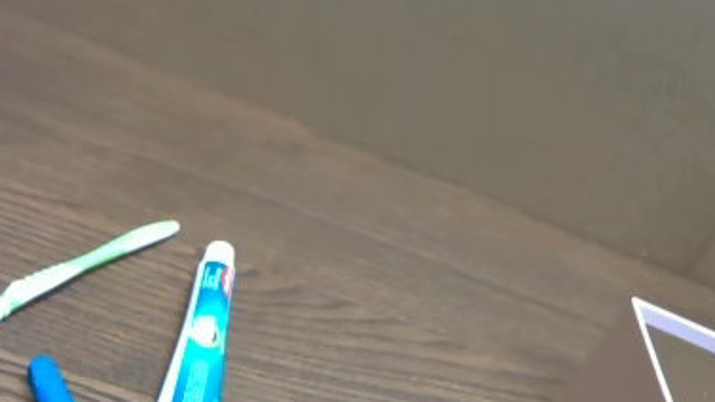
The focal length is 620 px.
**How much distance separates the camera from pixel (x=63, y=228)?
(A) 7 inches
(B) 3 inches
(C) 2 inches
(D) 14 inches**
(D)

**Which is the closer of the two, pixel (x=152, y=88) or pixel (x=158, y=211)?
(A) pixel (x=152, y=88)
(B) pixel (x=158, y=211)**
(B)

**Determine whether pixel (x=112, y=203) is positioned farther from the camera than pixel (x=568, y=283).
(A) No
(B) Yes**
(A)

